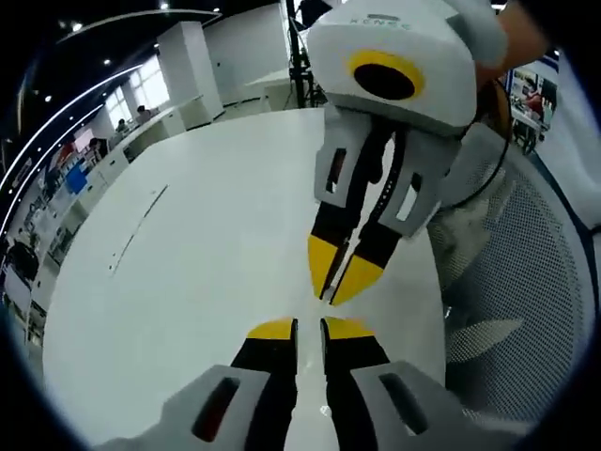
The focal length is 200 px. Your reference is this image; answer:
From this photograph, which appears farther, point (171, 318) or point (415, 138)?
point (171, 318)

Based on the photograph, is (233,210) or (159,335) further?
(233,210)

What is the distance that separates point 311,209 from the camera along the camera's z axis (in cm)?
30.7

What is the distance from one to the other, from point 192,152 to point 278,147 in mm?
328

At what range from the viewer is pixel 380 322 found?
0.604 ft

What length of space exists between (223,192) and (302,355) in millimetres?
325

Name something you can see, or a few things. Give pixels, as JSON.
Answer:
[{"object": "mesh chair", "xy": [526, 310]}]

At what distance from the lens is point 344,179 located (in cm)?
11.7

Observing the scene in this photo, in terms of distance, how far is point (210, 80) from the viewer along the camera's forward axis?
120.28 inches

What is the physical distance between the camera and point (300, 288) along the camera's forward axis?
0.735 ft

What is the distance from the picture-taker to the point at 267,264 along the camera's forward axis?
0.252m

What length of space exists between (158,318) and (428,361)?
0.349 m

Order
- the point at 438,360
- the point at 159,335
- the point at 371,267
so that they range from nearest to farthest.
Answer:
1. the point at 371,267
2. the point at 438,360
3. the point at 159,335

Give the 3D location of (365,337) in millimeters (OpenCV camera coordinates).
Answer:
(28, 53, 81)

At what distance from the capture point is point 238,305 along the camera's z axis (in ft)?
0.712

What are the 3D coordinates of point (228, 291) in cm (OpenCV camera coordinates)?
(-9.8, 8.2, 23.1)

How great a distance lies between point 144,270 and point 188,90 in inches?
177.54

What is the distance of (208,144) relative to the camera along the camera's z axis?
0.565 metres
